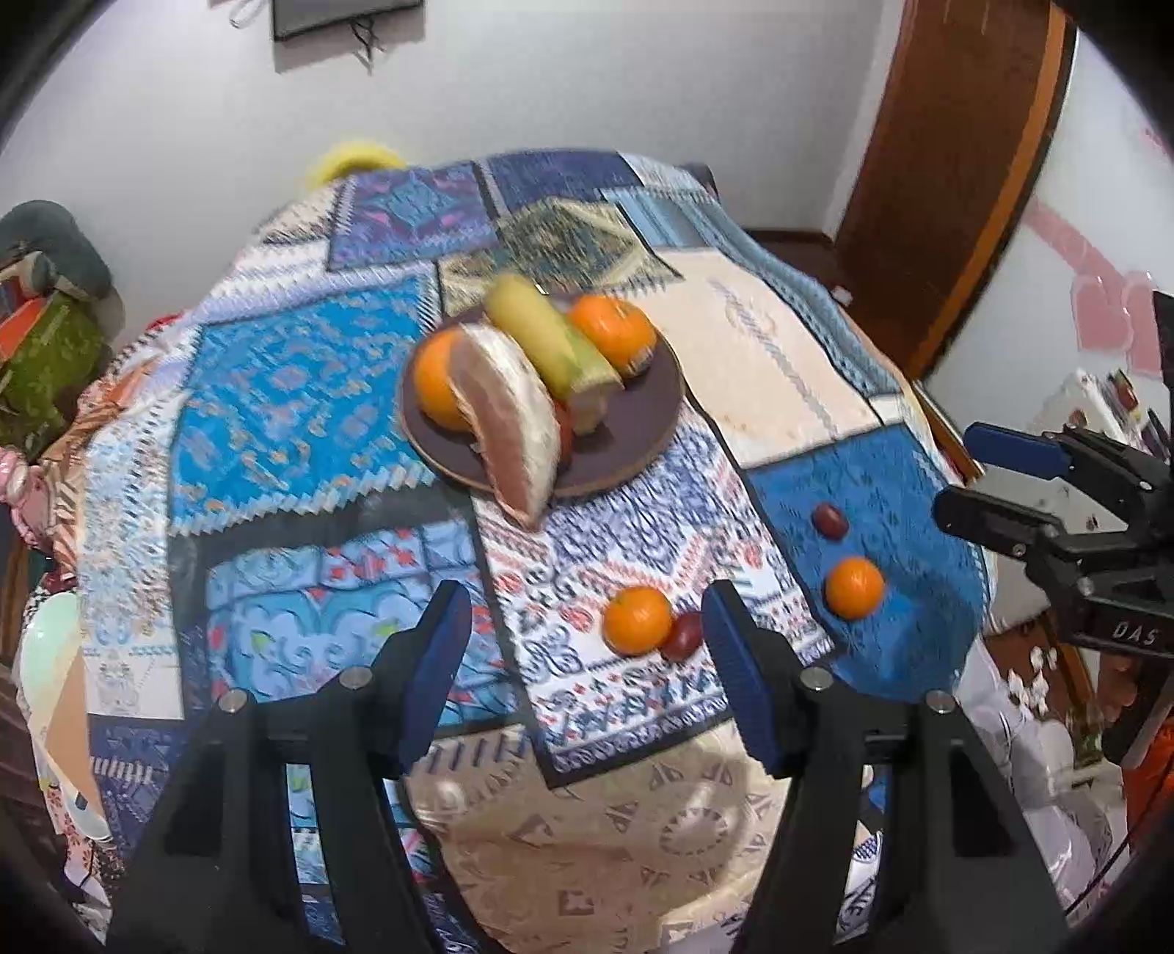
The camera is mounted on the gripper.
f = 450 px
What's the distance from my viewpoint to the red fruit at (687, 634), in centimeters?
20.3 cm.
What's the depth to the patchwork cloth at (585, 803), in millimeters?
154 mm.
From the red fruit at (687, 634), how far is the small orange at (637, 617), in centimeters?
2.9 cm.
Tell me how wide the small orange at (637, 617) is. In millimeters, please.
32 mm.
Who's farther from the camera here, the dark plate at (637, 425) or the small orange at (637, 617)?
The dark plate.
